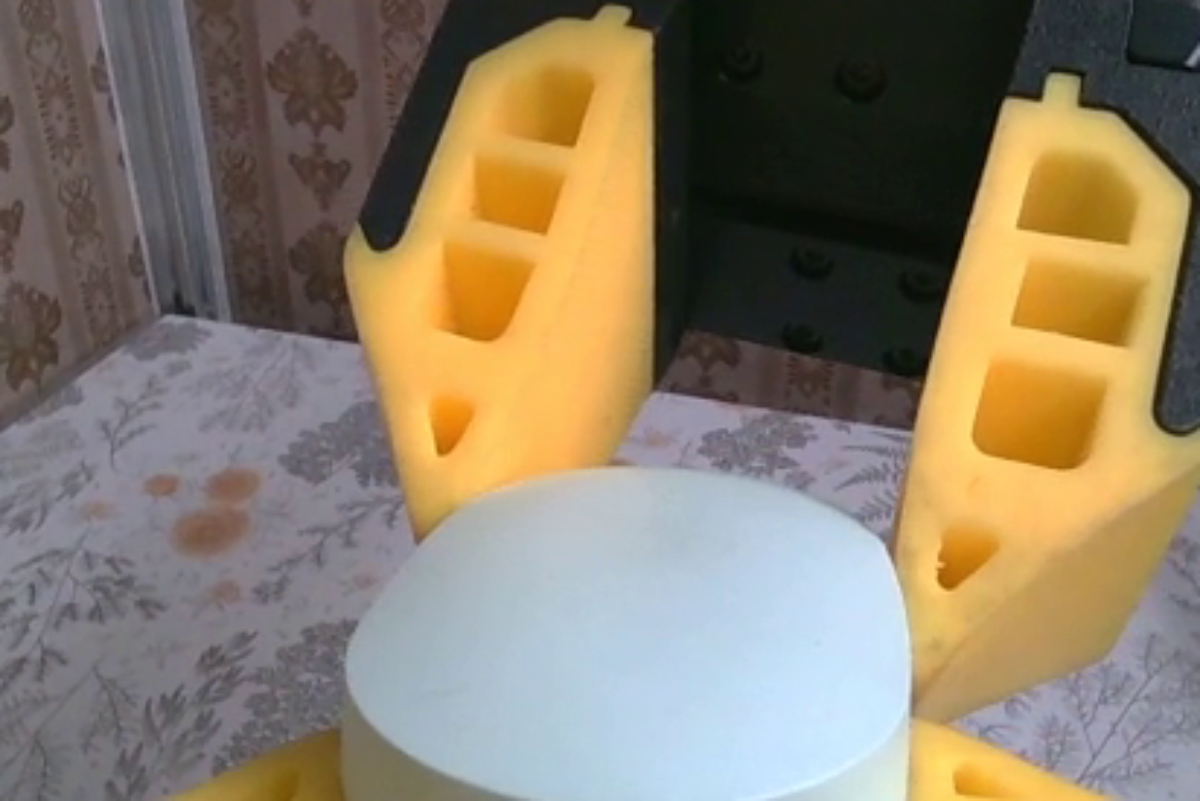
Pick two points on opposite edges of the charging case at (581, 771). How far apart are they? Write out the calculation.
Actual size ≈ 3.5 cm
Edges: (345, 771), (904, 771)
Size in pixels = 904 − 345 = 559 px
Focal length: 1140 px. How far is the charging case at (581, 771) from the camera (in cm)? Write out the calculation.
Depth = focal length × actual size ÷ size in pixels = 1140 × 3.5 ÷ 559 = 7.1 cm
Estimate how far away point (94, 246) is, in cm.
78.1
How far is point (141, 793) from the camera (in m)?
0.441
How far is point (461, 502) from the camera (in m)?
0.106
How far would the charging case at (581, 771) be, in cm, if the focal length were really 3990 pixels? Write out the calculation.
Depth = focal length × actual size ÷ size in pixels = 3990 × 3.5 ÷ 559 = 25.0 cm
